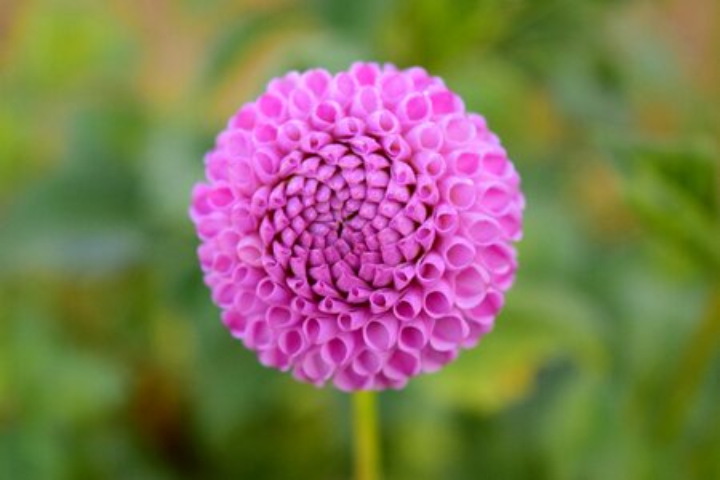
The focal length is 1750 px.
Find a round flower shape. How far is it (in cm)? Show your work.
Location: (357, 226)
Edges: (207, 168), (511, 284)
Size in pixels = √((511 − 207)² + (284 − 168)²) = 325 px
Real size ≈ 5.2 cm
Distance = focal length × real size ÷ size in pixels = 1750 × 5.2 ÷ 325 = 28.0 cm
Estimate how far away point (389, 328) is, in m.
0.277
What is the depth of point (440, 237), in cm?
27.8
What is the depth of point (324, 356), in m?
0.279
